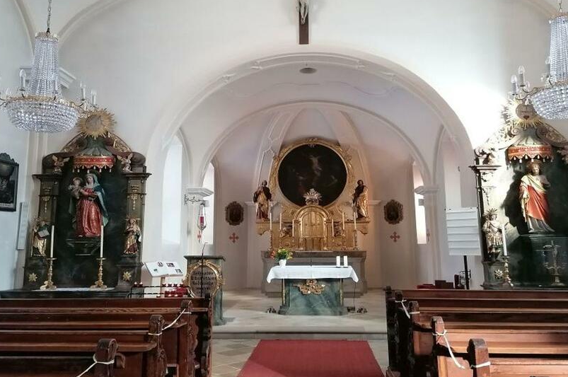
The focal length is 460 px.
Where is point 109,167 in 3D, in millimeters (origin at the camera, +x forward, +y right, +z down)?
(7570, -2870, -351)

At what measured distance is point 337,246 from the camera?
14.3m

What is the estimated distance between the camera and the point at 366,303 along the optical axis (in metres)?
11.4

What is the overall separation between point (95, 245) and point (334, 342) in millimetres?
4090

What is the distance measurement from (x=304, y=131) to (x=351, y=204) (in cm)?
284

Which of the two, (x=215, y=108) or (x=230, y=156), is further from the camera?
(x=230, y=156)

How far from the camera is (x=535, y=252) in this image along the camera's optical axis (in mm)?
7011

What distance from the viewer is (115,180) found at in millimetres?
7585

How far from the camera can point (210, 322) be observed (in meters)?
4.60

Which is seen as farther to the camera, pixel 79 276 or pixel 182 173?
pixel 182 173

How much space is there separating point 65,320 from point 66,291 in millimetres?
3373

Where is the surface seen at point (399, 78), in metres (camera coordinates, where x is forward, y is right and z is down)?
(7.90, 1.99, -1.91)

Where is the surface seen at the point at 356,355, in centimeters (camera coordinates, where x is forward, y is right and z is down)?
(623, 98, 225)

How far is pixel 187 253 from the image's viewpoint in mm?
11471

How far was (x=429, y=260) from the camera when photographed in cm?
1193

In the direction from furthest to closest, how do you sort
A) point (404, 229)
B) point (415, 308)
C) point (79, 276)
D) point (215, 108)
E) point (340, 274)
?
point (404, 229)
point (215, 108)
point (340, 274)
point (79, 276)
point (415, 308)

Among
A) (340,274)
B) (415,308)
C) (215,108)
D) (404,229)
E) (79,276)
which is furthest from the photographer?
(404,229)

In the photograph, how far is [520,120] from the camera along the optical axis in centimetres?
738

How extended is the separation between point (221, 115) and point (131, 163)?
4271 millimetres

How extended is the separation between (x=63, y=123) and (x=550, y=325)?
513 centimetres

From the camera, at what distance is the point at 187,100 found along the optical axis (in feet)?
25.8

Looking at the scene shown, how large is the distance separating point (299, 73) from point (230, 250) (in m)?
7.14

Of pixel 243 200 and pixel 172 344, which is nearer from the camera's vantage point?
pixel 172 344
